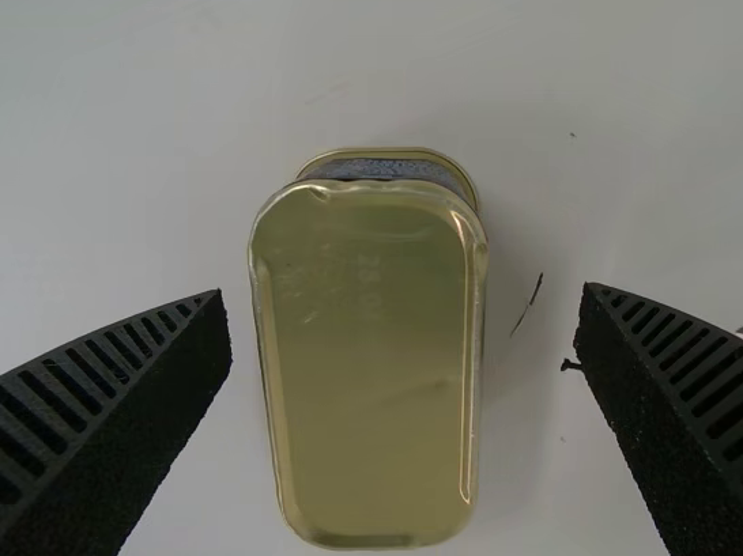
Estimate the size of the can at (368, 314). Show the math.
True size: about 10.9 cm
Edge pixels: (368, 150), (368, 548)
Size in the image = 548 - 150 = 398 px
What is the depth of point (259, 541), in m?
0.201
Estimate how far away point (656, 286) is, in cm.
16.9
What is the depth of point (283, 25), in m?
0.142
